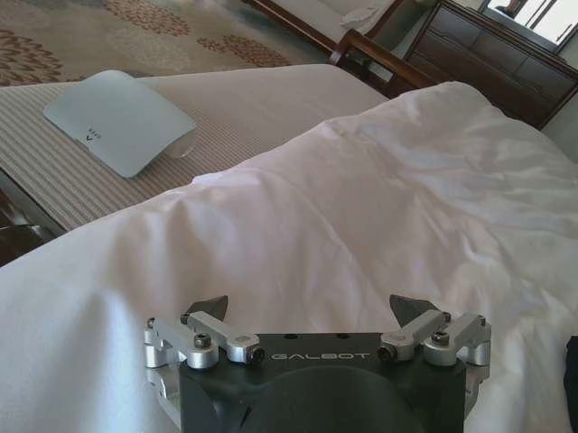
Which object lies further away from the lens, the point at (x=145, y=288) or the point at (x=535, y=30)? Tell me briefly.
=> I'd go with the point at (x=535, y=30).
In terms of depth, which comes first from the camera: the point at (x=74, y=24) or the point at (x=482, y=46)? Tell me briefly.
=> The point at (x=74, y=24), it seems.
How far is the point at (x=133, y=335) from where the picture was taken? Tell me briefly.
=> 0.17 m from the camera.
